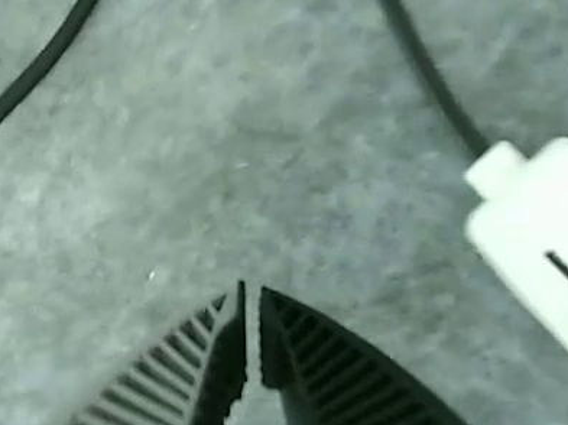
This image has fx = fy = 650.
In camera coordinates, point [557, 187] has a depth of 4.9 in.
The direct distance between point [178, 123] and point [414, 74] works out to 2.2 in.
From where the picture was taken, point [424, 291] is about 5.7 in away.
From where the picture was taken, point [178, 123] is about 6.2 in away.
Looking through the camera, point [525, 156] is about 5.6 in away.
